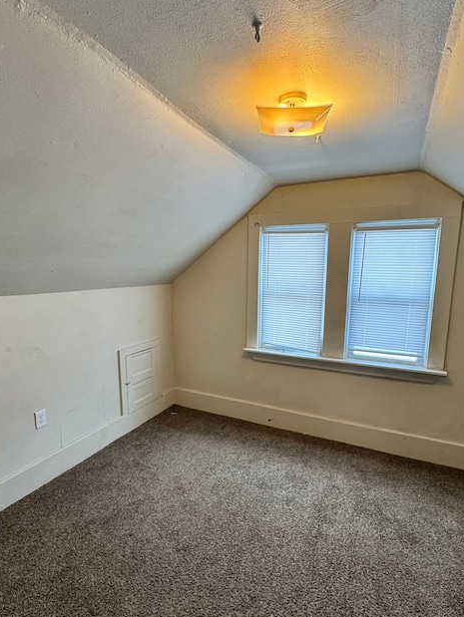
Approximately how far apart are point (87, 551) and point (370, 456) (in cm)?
203

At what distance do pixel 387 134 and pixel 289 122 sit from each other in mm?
722

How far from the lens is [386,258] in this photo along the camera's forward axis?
8.33ft

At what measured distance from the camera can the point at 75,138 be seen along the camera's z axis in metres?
1.36

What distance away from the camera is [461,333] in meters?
2.36

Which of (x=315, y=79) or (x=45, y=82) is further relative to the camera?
(x=315, y=79)

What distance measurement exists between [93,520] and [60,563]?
0.29 meters

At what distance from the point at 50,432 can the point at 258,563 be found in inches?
61.6

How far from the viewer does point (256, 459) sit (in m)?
2.52

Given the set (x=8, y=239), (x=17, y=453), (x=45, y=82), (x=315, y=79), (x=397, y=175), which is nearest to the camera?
(x=45, y=82)

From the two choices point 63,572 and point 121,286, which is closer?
point 63,572

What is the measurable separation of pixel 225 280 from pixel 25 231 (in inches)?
68.5

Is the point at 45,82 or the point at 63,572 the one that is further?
the point at 63,572

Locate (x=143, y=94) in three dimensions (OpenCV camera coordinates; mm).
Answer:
(-354, -848, 1365)

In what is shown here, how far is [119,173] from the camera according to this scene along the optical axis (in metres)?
1.67

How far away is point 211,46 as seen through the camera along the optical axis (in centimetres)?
115

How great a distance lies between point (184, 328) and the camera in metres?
3.36

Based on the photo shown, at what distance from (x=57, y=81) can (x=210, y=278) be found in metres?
2.12

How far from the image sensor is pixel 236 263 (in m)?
3.04

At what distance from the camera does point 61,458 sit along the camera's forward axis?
2292 mm

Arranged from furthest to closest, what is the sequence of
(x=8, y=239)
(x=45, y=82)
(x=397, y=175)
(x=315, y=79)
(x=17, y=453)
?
(x=397, y=175)
(x=17, y=453)
(x=8, y=239)
(x=315, y=79)
(x=45, y=82)

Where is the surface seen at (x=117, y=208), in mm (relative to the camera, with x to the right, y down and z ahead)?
(-649, -559, 1908)

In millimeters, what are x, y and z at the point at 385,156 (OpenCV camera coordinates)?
(953, -938, 2153)
